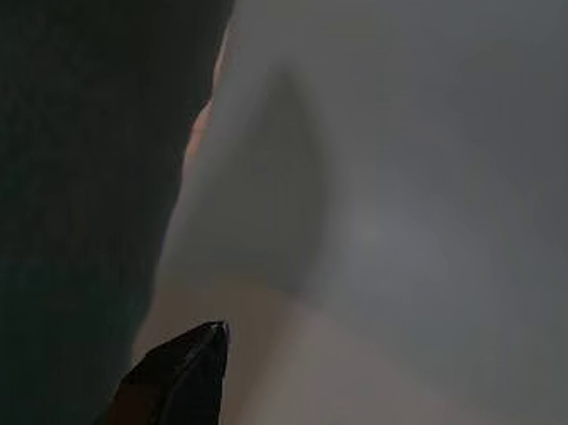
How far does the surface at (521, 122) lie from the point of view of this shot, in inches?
20 inches

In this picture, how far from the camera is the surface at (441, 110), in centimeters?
54 centimeters

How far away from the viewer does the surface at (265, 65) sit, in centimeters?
59 centimeters

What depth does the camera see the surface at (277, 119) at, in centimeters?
60 centimeters

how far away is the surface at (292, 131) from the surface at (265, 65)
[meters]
0.06 meters

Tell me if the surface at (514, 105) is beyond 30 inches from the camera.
No

